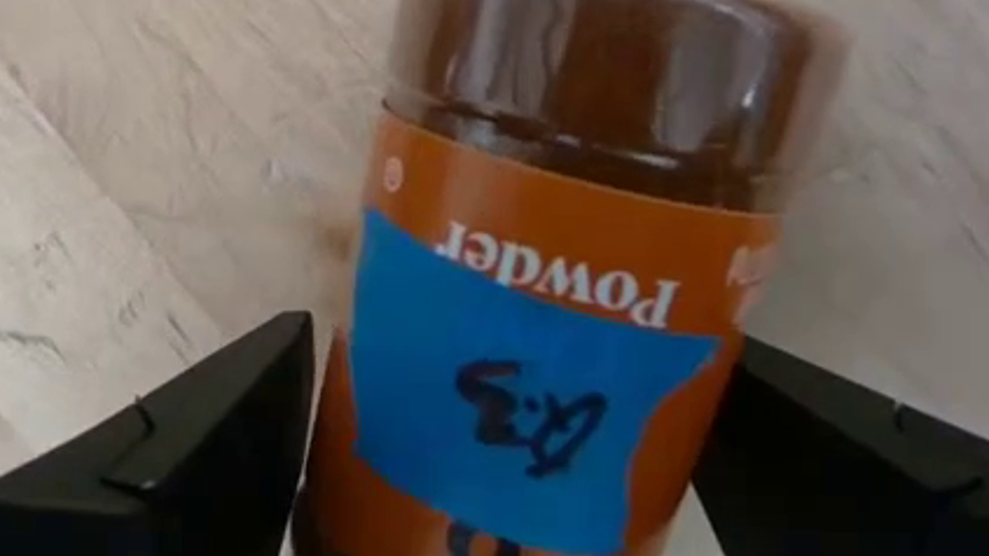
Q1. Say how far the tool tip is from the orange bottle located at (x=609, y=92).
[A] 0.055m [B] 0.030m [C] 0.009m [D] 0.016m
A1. A

